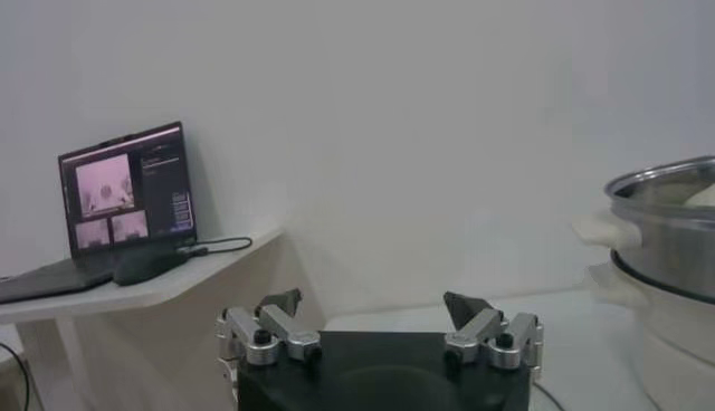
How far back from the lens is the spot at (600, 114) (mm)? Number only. 602
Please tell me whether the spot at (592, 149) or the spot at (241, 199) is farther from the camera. spot at (241, 199)
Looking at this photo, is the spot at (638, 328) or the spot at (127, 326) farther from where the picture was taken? spot at (127, 326)
